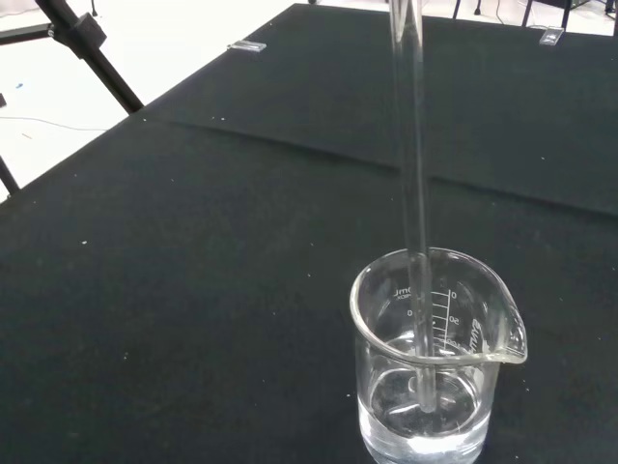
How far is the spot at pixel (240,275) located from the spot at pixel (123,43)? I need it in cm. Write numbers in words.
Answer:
Two hundred fifty-seven centimetres.
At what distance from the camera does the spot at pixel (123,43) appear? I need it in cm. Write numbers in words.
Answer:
Two hundred sixty-eight centimetres.
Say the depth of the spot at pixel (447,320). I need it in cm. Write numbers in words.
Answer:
Thirty centimetres.
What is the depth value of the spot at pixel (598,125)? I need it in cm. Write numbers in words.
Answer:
Fifty-three centimetres.
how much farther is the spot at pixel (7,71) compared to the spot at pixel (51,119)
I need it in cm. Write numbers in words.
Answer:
Thirty-four centimetres.
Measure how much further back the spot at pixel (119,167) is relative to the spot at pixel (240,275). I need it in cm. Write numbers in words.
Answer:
Twelve centimetres.
